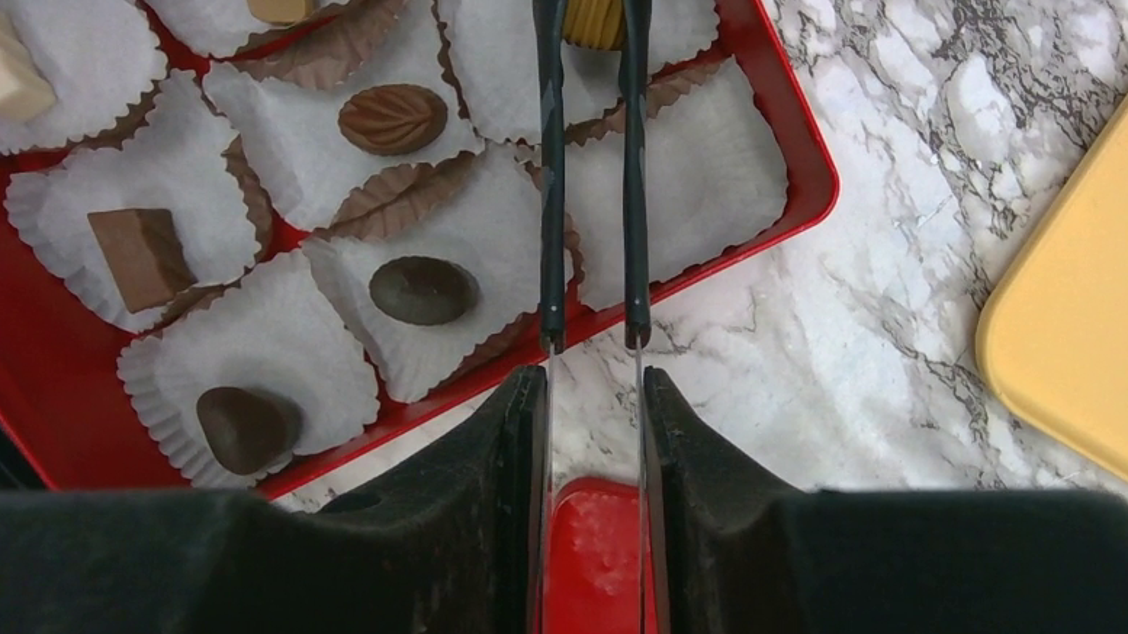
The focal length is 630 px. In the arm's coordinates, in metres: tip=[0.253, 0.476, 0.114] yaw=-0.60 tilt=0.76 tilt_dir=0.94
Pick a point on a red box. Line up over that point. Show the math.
Red box: pixel (68, 420)
Where the gripper would land: (596, 343)
Offset right in the image ≈ -0.167 m
Offset up in the image ≈ -0.023 m
Image right, in the arm's axes = (cos(yaw), sin(yaw)) = (cos(-0.60), sin(-0.60)) = (0.825, -0.565)
Image up, in the arm's axes = (-sin(yaw), cos(yaw)) = (0.565, 0.825)
Move = offset right × image right + offset up × image up = -0.167 × (0.825, -0.565) + (-0.023) × (0.565, 0.825) = (-0.151, 0.075) m
New position = tip + move = (0.253, 0.476) + (-0.151, 0.075) = (0.102, 0.551) m
Length of the move = √((-0.151)² + 0.075²) = 0.169 m
Lined up before moving (within 0.02 m)? 0.169 ≥ 0.02, so no
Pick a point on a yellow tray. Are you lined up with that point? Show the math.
Yellow tray: pixel (1104, 331)
Where the gripper would land: (596, 343)
Offset right in the image ≈ 0.200 m
Offset up in the image ≈ -0.006 m
Image right, in the arm's axes = (cos(yaw), sin(yaw)) = (cos(-0.60), sin(-0.60)) = (0.825, -0.565)
Image up, in the arm's axes = (-sin(yaw), cos(yaw)) = (0.565, 0.825)
Move = offset right × image right + offset up × image up = 0.200 × (0.825, -0.565) + (-0.006) × (0.565, 0.825) = (0.162, -0.118) m
New position = tip + move = (0.253, 0.476) + (0.162, -0.118) = (0.415, 0.358) m
Length of the move = √(0.162² + (-0.118)²) = 0.200 m
Lined up (within 0.02 m)? 0.200 ≥ 0.02, so no
